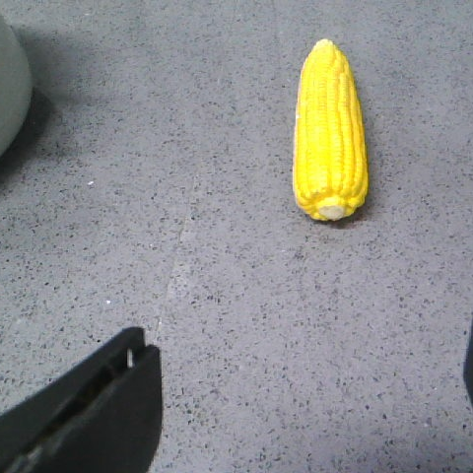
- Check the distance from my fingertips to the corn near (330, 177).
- 0.205 m
